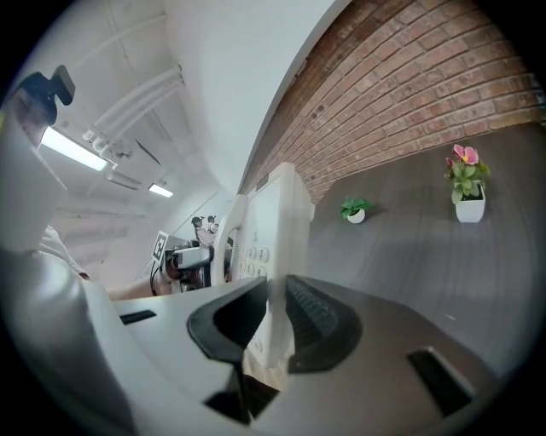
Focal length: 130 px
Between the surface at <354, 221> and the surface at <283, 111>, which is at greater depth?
the surface at <283, 111>
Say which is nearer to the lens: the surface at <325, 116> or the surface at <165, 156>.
the surface at <325, 116>
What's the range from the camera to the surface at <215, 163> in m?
about 2.6 metres
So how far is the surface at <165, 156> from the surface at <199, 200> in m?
about 2.0 metres
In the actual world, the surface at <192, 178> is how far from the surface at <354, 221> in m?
about 4.8 metres
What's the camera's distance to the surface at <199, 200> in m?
about 3.9 metres
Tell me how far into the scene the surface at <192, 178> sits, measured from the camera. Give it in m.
about 3.8 metres
